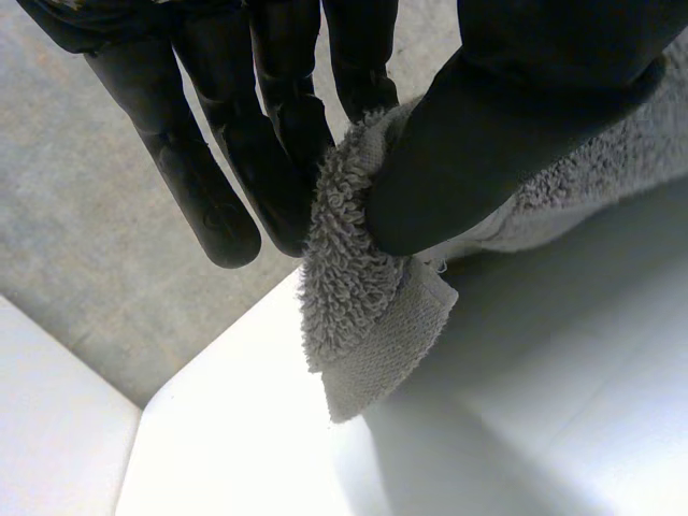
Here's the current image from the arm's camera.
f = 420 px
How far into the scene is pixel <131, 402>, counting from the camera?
approx. 0.652 m
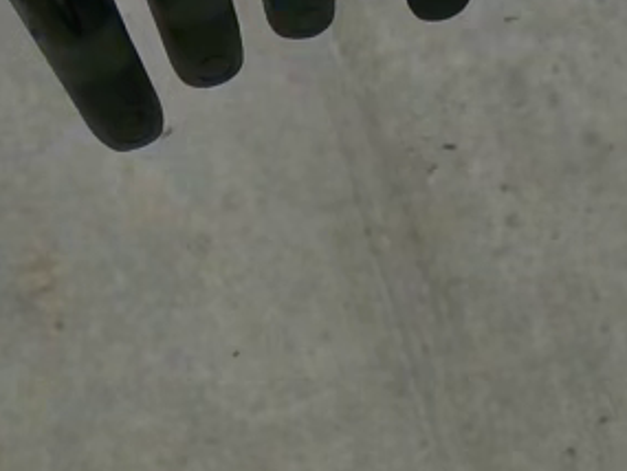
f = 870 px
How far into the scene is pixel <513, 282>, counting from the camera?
approx. 0.704 m
